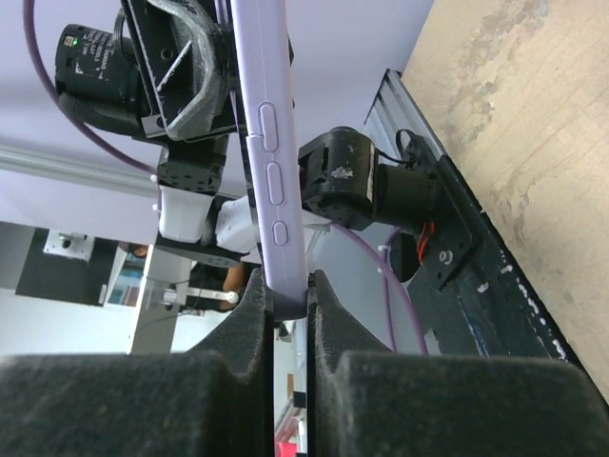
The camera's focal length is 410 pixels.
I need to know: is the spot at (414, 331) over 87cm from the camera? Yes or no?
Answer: No.
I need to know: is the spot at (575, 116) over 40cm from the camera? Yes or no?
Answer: No.
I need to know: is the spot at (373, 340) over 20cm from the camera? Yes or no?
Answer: No.
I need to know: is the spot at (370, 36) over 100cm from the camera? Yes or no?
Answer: No.
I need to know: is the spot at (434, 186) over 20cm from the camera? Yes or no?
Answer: Yes.
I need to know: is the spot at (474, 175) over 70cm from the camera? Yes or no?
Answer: No.
